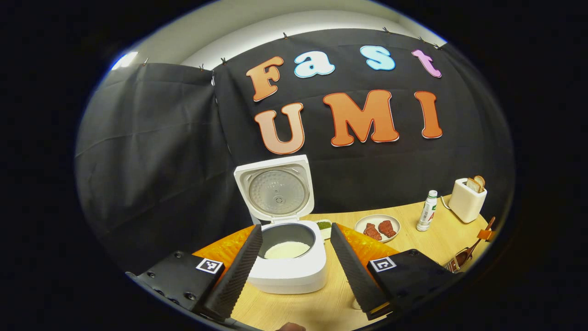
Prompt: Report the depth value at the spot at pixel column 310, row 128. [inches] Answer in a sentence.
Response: The z-distance from the camera to the spot at pixel column 310, row 128 is 30.1in.

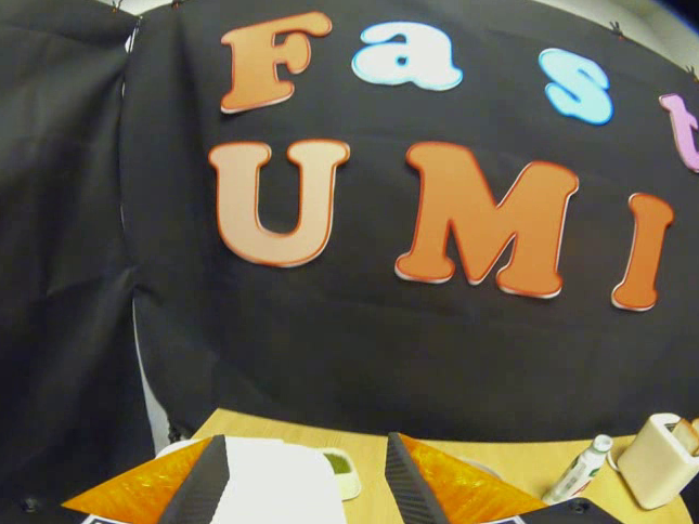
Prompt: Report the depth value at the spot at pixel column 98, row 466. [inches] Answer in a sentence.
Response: The z-distance from the camera to the spot at pixel column 98, row 466 is 25.4in.

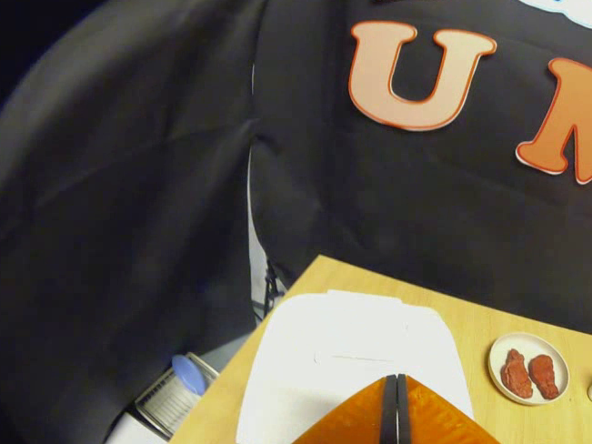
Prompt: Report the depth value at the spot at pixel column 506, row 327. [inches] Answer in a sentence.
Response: The z-distance from the camera to the spot at pixel column 506, row 327 is 19.3in.

